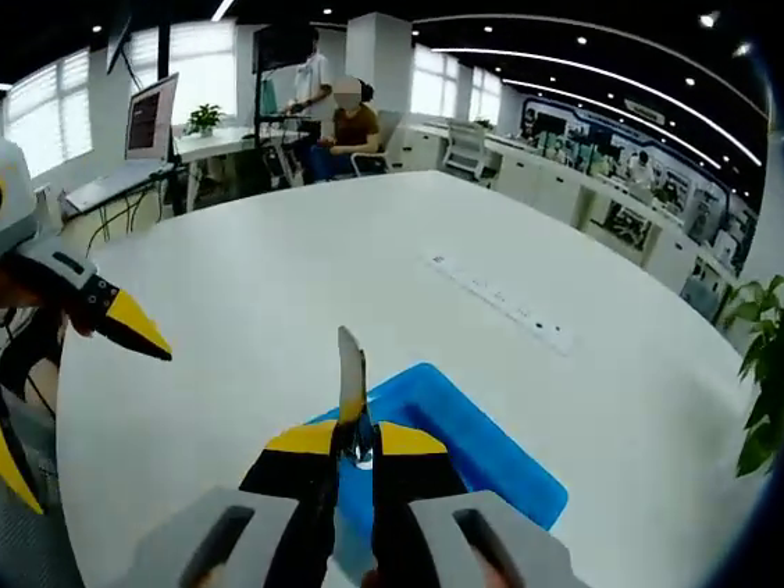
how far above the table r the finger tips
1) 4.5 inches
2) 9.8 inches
1) 4.5 inches
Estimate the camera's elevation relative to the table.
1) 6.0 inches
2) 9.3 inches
2) 9.3 inches
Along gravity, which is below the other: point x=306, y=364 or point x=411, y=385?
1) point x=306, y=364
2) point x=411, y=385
1) point x=306, y=364
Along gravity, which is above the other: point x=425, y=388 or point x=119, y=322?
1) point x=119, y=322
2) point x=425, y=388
1) point x=119, y=322
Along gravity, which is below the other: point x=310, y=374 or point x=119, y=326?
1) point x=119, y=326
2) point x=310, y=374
2) point x=310, y=374
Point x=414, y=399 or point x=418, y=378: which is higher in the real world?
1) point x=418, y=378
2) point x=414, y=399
1) point x=418, y=378
